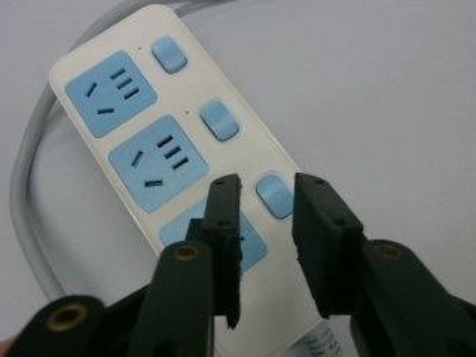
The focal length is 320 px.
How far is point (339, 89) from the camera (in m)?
0.177
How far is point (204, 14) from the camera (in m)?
0.191
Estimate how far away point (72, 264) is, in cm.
16.0
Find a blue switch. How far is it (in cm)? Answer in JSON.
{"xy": [219, 119], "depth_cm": 14.3}
